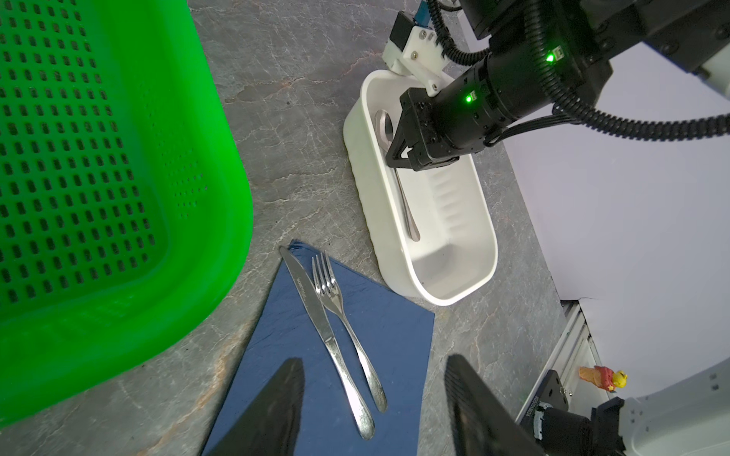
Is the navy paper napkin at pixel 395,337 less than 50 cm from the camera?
yes
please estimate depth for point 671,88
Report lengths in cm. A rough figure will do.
about 41 cm
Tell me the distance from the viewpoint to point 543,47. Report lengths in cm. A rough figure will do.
about 16 cm
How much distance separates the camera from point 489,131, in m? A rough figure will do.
about 0.22 m
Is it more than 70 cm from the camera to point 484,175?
no
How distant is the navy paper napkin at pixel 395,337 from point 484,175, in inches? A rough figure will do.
about 13 in
